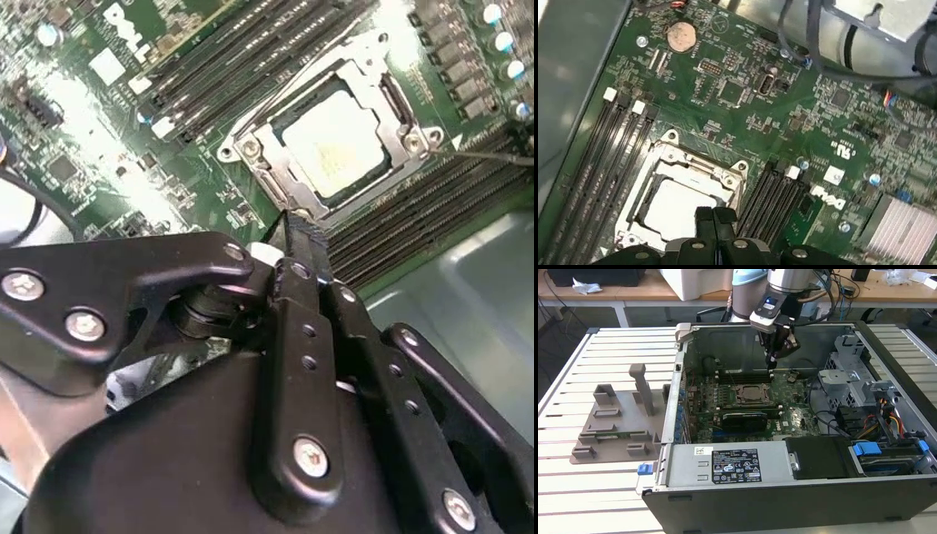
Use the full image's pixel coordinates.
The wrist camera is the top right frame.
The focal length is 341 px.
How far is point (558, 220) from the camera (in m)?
0.251
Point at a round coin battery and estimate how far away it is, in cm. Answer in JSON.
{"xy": [679, 36], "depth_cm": 23.3}
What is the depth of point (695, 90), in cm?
24.4
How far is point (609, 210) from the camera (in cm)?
25.0
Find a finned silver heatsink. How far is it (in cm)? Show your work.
Pixel: (904, 233)
Opposite edges: (870, 220), (931, 246)
Apparent span = sqrt((931 - 870)^2 + (246 - 220)^2) = 66 px
Real span ≈ 4.9 cm
Distance = focal length * real span / apparent span = 341 * 4.9 / 66 = 25.3 cm
